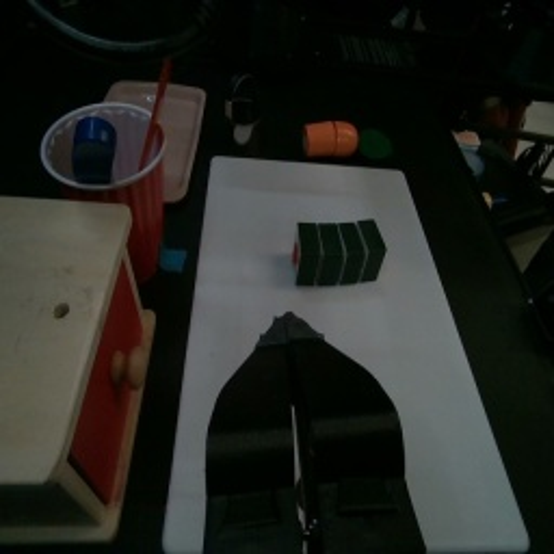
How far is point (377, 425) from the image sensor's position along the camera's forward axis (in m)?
0.07

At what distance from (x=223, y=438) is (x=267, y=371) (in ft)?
0.09

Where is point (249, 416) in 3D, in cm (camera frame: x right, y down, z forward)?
(-0.7, 2.5, 8.0)

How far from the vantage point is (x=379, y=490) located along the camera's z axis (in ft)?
0.23

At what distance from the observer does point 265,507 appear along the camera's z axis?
0.07m

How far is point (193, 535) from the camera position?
6.5 centimetres

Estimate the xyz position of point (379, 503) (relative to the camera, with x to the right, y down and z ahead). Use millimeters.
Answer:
(21, 35, 69)

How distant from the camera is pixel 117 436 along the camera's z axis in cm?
26.4

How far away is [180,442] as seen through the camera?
11.18 inches

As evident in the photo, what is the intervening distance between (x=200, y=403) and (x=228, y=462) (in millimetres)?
248

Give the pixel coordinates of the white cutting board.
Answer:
(423, 379)

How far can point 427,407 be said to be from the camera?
1.060ft

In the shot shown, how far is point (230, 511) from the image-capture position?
69mm

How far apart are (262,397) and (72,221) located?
23.5cm
